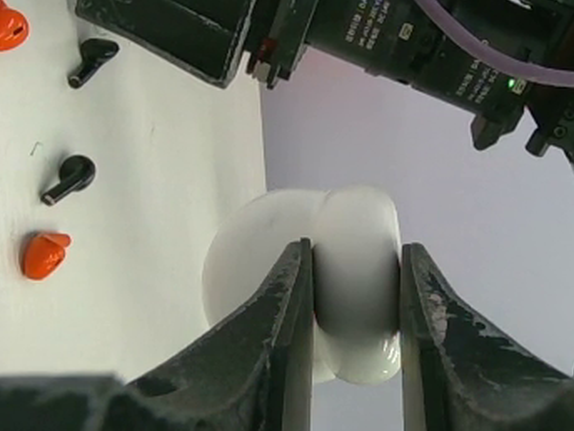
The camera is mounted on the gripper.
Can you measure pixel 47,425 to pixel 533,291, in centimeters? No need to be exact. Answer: ~86 cm.
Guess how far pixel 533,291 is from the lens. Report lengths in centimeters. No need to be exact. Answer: ~82 cm.
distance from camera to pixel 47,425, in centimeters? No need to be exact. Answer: ~3 cm.
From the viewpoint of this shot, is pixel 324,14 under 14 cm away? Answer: No.
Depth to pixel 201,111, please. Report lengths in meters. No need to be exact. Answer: ~0.52 m.
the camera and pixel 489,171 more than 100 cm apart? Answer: No.
